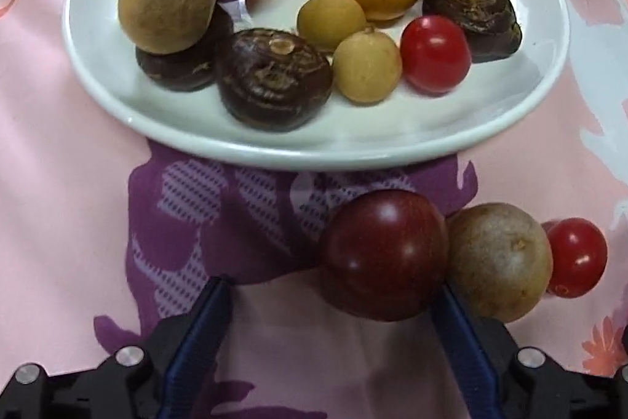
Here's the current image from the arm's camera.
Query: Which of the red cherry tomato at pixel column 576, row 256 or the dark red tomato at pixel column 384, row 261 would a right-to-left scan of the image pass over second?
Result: the dark red tomato
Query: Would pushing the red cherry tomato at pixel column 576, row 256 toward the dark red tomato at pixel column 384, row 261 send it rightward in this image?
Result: no
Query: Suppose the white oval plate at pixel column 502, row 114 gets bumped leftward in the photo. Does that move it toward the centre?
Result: yes
